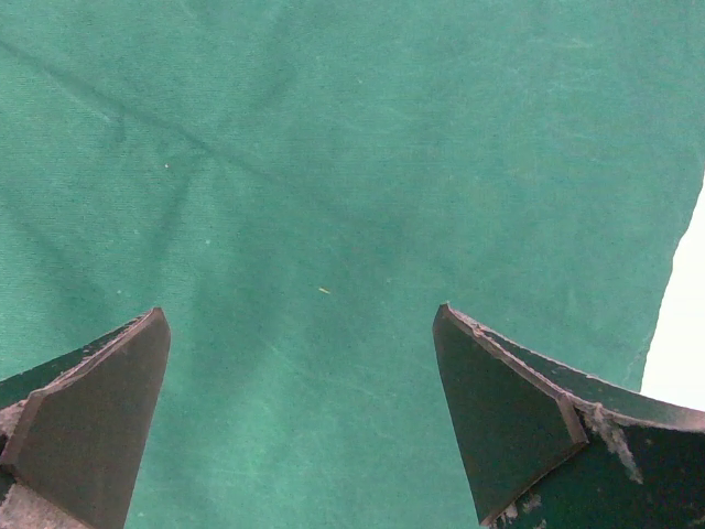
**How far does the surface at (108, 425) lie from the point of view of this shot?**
9.8 cm

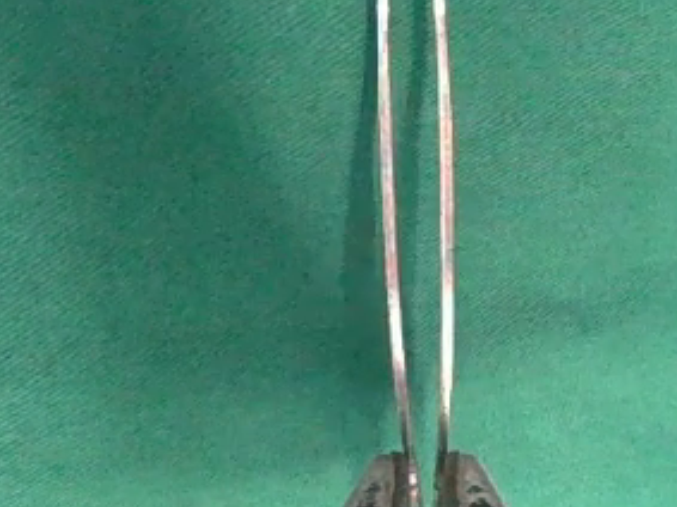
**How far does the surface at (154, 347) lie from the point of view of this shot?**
13.9 cm

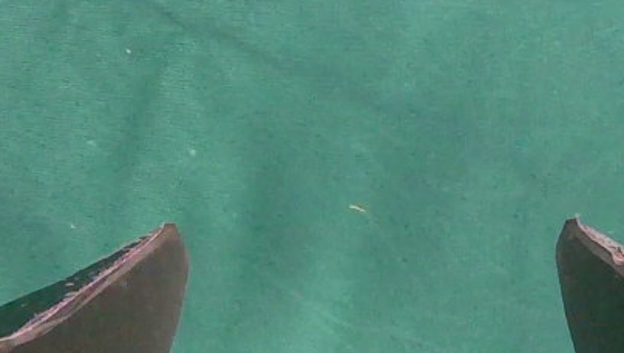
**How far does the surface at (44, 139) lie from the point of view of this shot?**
21.3 cm

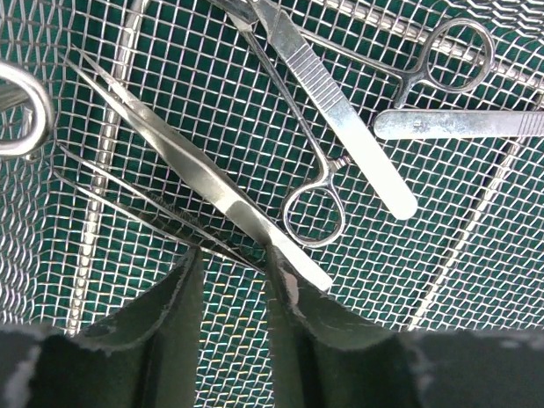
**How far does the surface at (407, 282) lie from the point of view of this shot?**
17.8 cm

